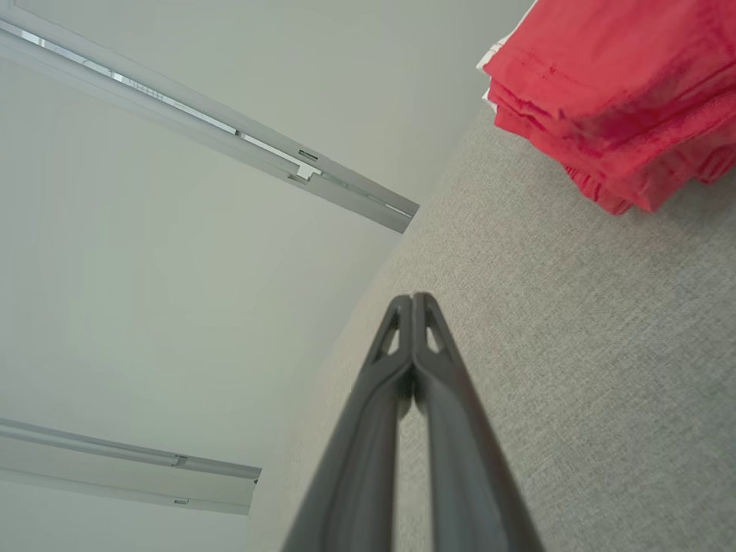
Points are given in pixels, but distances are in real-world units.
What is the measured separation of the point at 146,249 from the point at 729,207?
87.8 centimetres

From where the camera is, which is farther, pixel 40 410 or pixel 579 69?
pixel 40 410

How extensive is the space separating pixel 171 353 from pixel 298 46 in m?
0.746

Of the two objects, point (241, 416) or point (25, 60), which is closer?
point (25, 60)

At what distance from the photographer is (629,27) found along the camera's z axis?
0.125 m

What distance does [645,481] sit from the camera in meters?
0.127

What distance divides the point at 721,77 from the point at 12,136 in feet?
3.003

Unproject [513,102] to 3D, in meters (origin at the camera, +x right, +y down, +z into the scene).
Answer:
(0.072, -0.085, 0.181)

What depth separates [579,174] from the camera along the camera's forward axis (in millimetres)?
161

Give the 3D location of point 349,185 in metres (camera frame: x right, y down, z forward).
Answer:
(-0.032, -0.174, 0.737)

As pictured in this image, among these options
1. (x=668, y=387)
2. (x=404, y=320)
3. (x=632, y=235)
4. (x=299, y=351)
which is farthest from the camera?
(x=299, y=351)

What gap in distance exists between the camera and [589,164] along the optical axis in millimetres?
150

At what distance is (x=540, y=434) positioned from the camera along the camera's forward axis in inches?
6.70

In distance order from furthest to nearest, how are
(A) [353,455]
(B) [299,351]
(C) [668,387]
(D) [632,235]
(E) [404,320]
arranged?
(B) [299,351] → (D) [632,235] → (C) [668,387] → (E) [404,320] → (A) [353,455]

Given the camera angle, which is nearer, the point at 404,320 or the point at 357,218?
the point at 404,320

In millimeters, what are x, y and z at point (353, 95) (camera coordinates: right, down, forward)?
(-23, -306, 647)

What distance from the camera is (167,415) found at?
3.551 feet

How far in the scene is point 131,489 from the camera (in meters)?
1.156

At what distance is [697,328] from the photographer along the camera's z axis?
126 mm

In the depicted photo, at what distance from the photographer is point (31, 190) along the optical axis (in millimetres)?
715

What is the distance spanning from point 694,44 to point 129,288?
95.7 centimetres

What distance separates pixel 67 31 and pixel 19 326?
651 millimetres

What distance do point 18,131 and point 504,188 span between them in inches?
31.81
